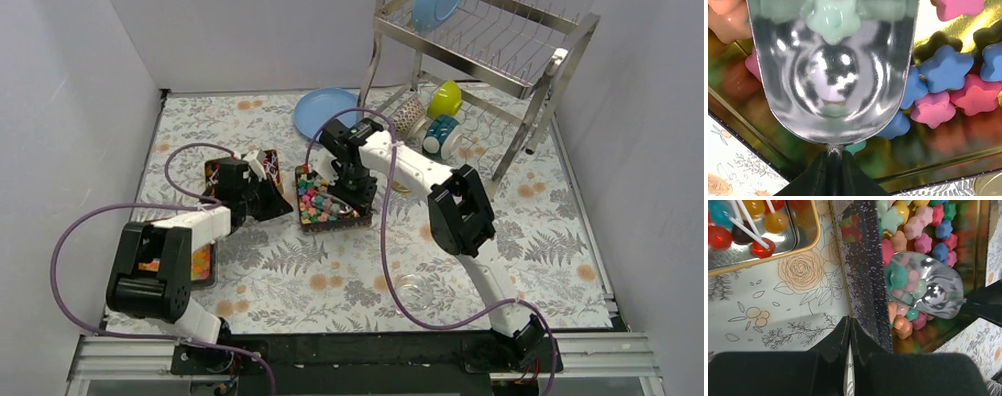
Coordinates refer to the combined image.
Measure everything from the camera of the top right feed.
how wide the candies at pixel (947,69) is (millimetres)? The candies at pixel (947,69): about 21 millimetres.
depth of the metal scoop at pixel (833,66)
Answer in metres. Depth: 0.106 metres.
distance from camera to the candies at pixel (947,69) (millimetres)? It's about 113 millimetres away.
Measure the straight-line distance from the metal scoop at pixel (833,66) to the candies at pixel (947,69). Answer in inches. It comes to 2.1 inches.
